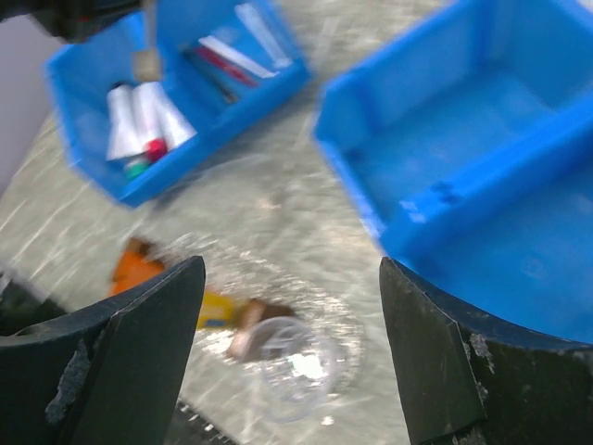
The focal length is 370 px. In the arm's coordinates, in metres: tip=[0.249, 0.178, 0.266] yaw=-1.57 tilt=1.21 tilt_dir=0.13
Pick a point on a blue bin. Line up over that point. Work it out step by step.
Blue bin: pixel (456, 136)
Spot straight below the gripper: (386, 309)
Error right in the image ≈ 0.090 m
Error up in the image ≈ 0.183 m
Image right, in the arm's axes = (cos(yaw), sin(yaw)) = (cos(-1.57), sin(-1.57)) = (0.001, -1.000)
Image up, in the arm's axes = (-sin(yaw), cos(yaw)) = (1.000, 0.001)
Move = error right × image right + error up × image up = 0.090 × (0.001, -1.000) + 0.183 × (1.000, 0.001) = (0.183, -0.090) m
Target = tip + move = (0.249, 0.178) + (0.183, -0.090) = (0.432, 0.088) m
Length of the move = √(0.183² + (-0.090)²) = 0.204 m
Lined up to begin with (within 0.02 m)? 0.204 ≥ 0.02, so no
